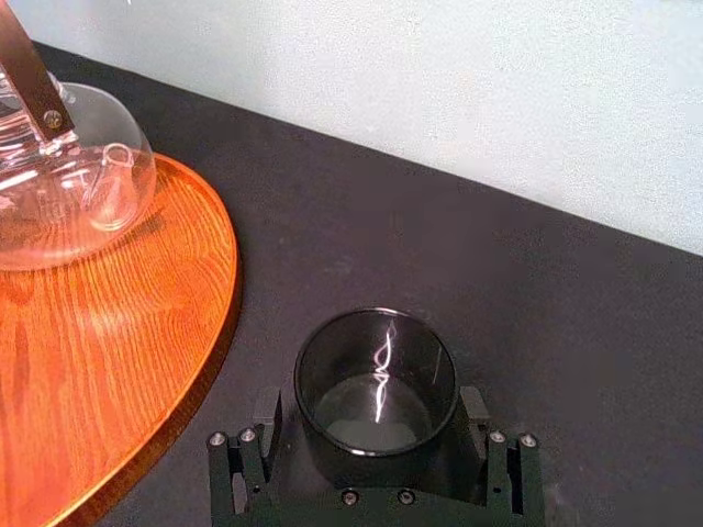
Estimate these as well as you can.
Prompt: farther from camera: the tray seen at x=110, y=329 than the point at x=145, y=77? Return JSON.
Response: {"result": false}

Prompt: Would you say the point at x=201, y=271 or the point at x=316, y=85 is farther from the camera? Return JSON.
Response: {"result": "point at x=316, y=85"}

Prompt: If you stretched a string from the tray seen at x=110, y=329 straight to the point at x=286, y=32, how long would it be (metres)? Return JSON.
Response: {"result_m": 0.28}

